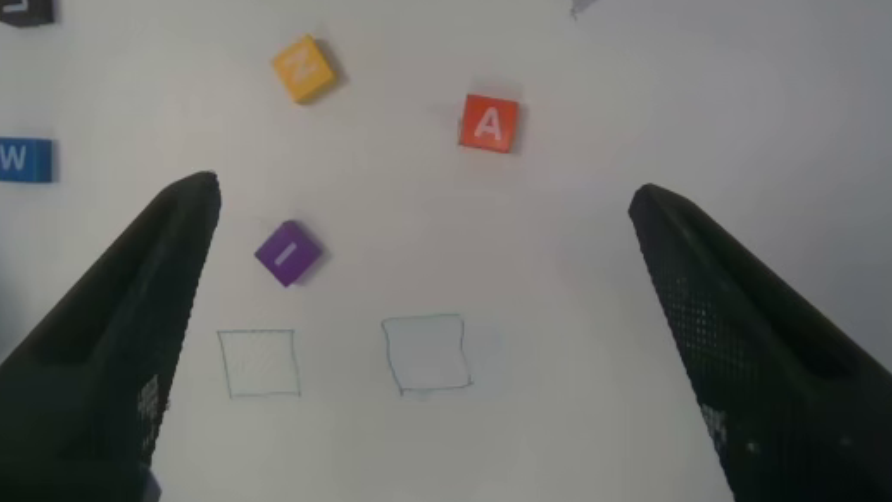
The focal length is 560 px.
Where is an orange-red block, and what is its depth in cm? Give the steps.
Position in the image: (490, 119)
Edge pixels: (463, 119), (516, 128)
Span in pixels = √((516 − 463)² + (128 − 119)²) = 54 px
Actual span ≈ 3.0 cm
Depth = focal length × actual span ÷ span in pixels = 560 × 3.0 ÷ 54 = 31.1 cm
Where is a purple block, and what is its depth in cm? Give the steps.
Position in the image: (290, 251)
Edge pixels: (271, 270), (306, 235)
Span in pixels = √((306 − 271)² + (270 − 235)²) = 49 px
Actual span ≈ 3.1 cm
Depth = focal length × actual span ÷ span in pixels = 560 × 3.1 ÷ 49 = 35.4 cm
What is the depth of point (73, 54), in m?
0.37
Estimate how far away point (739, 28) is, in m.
0.31
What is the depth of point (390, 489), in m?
0.36
